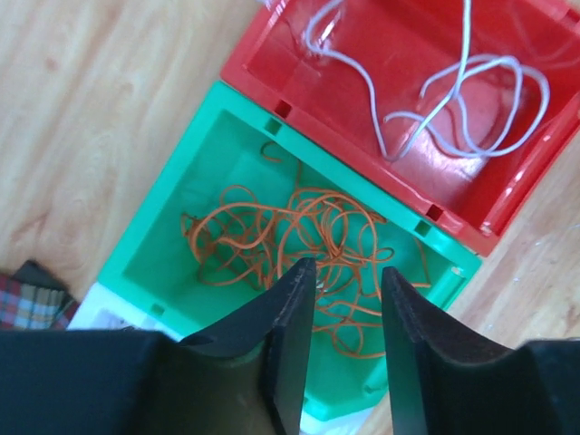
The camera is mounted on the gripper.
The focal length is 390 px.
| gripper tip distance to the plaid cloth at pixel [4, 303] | 27 cm |
